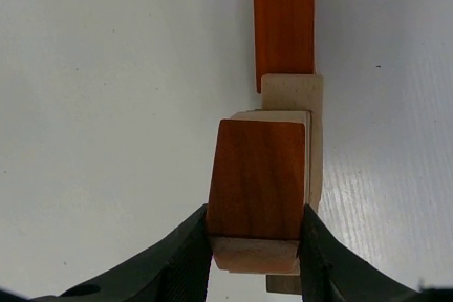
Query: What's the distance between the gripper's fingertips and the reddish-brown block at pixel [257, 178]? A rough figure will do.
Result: 0.02 metres.
